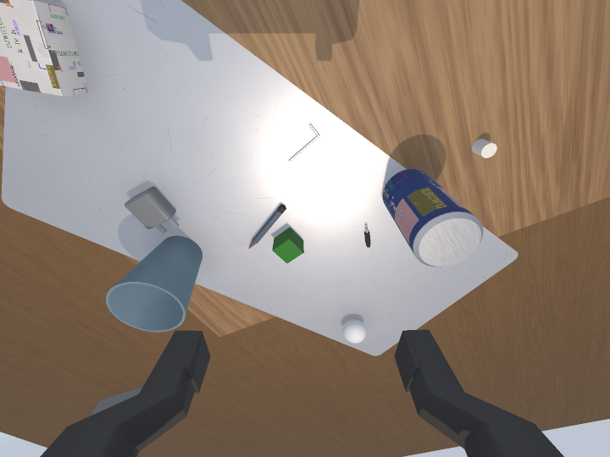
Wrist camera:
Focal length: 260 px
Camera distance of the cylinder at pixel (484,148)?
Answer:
301 mm
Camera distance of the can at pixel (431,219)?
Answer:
239 mm
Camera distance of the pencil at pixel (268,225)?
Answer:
366 mm
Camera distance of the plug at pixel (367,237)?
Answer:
382 mm
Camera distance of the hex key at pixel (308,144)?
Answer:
312 mm
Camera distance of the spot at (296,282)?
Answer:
441 mm
